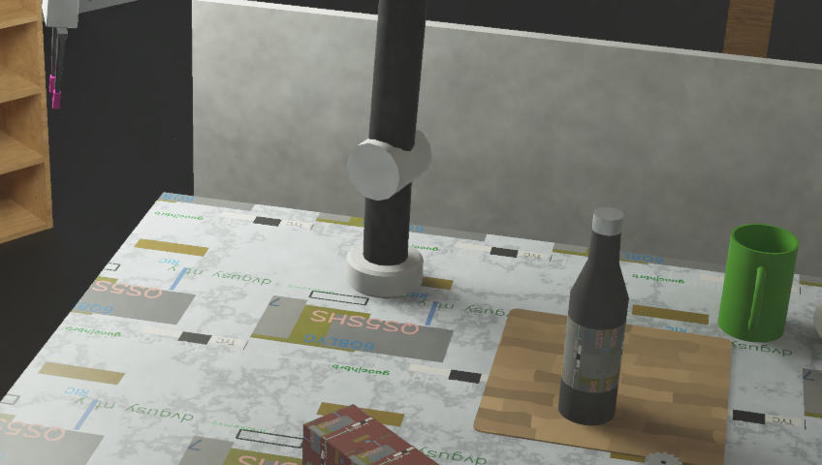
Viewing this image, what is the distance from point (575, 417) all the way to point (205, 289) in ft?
1.598

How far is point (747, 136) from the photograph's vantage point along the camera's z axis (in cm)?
217.8

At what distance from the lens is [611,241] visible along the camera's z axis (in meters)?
1.657

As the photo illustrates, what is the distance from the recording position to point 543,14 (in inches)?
190.80

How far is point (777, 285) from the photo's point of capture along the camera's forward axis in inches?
74.09

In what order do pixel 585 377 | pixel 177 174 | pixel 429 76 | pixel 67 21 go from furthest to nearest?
pixel 177 174 → pixel 429 76 → pixel 67 21 → pixel 585 377

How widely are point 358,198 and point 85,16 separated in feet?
8.243

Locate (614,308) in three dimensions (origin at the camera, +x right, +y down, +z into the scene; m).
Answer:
(0.204, 0.076, 1.677)

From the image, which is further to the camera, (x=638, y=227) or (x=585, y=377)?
(x=638, y=227)

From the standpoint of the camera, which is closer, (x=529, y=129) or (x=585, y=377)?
(x=585, y=377)

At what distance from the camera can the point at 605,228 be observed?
5.415ft

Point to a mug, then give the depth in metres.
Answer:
[758, 282], 1.849 metres

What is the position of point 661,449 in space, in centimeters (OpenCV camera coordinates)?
(25.6, 22.1, 170.4)

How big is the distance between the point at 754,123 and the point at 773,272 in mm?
353

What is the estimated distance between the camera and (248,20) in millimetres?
2241

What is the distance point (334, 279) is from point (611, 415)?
1.365ft

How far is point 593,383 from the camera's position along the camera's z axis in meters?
1.713

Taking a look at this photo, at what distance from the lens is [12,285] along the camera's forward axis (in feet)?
10.657
